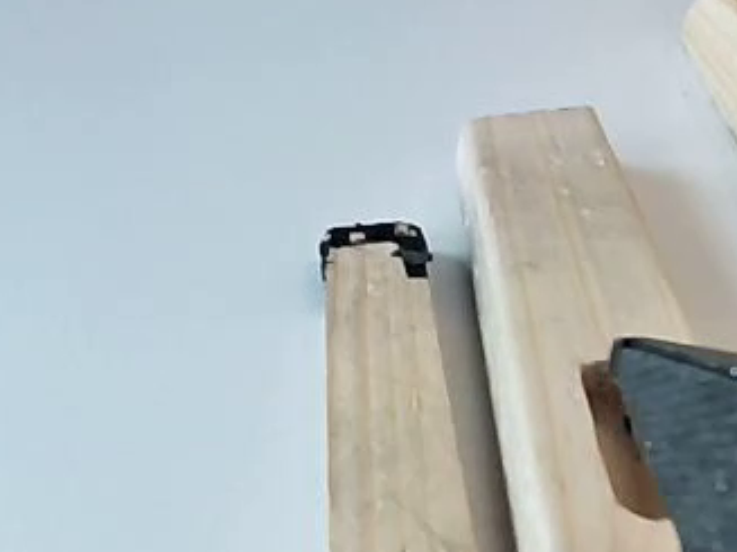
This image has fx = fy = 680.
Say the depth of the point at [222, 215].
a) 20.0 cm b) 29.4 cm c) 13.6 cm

a) 20.0 cm

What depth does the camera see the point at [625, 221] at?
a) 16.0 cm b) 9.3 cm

a) 16.0 cm

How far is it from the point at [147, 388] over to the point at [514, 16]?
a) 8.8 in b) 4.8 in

a) 8.8 in

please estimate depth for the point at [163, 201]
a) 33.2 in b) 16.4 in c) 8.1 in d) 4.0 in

c) 8.1 in

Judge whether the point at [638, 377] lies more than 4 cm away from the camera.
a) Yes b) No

a) Yes

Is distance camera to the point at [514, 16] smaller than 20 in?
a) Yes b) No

a) Yes

